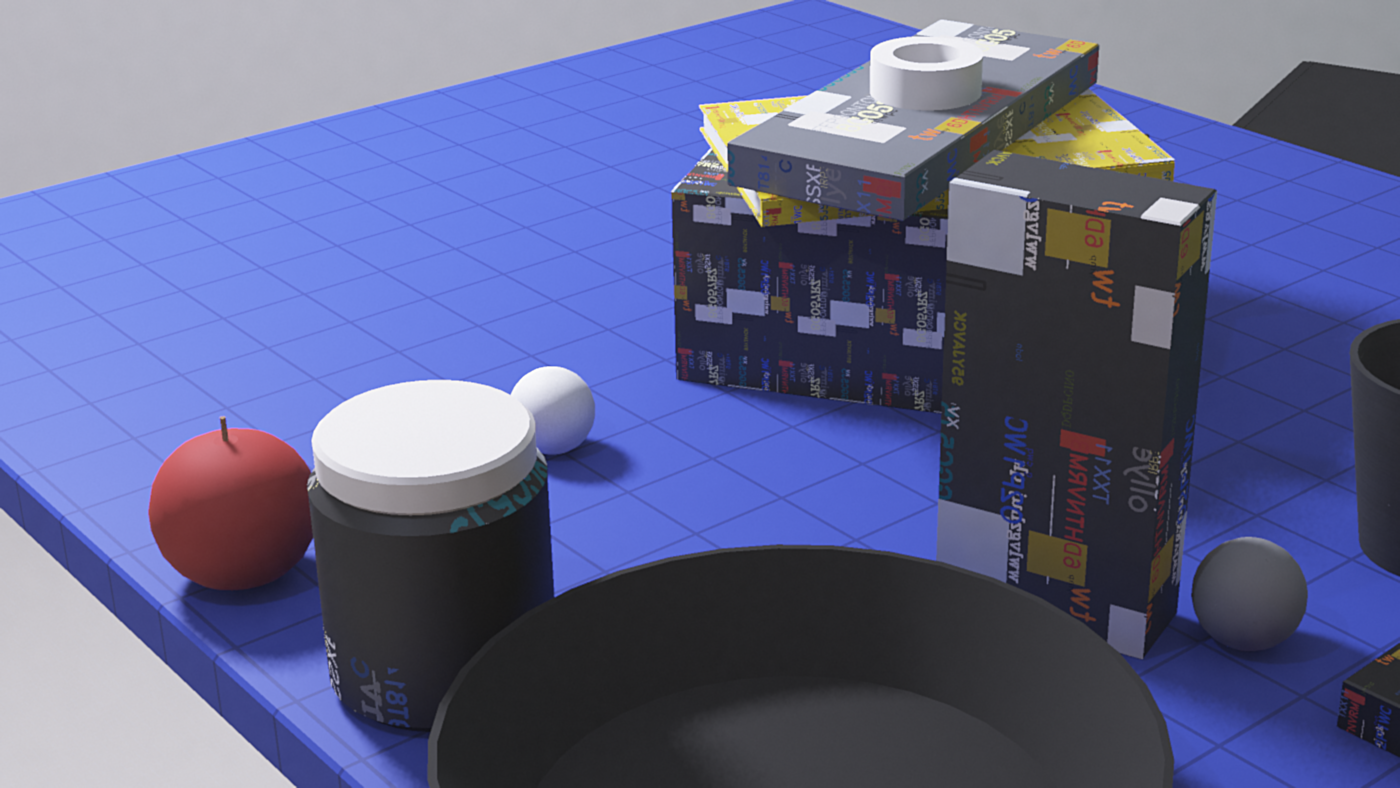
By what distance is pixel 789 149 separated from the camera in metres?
0.93

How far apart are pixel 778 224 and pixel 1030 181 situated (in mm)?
198

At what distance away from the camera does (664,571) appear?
31.08 inches

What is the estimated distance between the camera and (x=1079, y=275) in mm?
755

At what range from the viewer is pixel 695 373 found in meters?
1.02

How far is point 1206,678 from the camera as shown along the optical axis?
0.80m

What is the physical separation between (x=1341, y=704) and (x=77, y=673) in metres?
2.02

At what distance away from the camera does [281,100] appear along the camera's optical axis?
3.44 meters

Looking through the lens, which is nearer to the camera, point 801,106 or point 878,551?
point 878,551

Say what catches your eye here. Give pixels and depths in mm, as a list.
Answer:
- box [1073,385]: 774 mm

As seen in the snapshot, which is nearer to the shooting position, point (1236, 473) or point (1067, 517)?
point (1067, 517)

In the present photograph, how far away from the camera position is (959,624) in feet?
2.55

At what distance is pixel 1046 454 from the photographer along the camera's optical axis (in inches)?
31.19

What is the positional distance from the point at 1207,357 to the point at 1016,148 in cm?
14.9

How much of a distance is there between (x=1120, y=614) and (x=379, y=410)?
287 mm

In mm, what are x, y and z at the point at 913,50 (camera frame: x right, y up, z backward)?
(101, 162, -1006)

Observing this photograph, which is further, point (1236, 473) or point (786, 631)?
point (1236, 473)

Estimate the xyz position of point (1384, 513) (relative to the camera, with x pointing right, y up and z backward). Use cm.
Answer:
(27.2, -4.8, -84.8)
